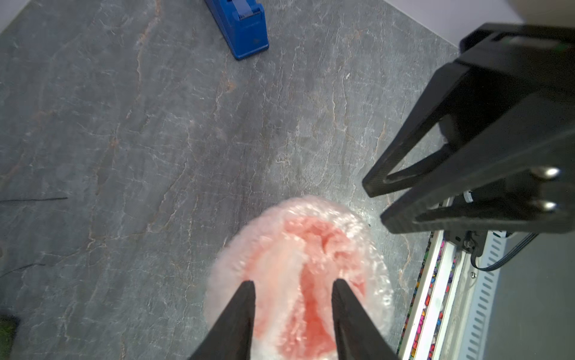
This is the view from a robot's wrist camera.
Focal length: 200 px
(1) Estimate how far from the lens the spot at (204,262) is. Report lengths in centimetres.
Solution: roughly 27.8 cm
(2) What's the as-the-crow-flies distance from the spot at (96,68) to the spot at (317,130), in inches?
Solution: roughly 13.5 in
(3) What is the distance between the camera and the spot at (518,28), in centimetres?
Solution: roughly 8.9 cm
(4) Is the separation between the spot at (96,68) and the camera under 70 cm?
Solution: yes
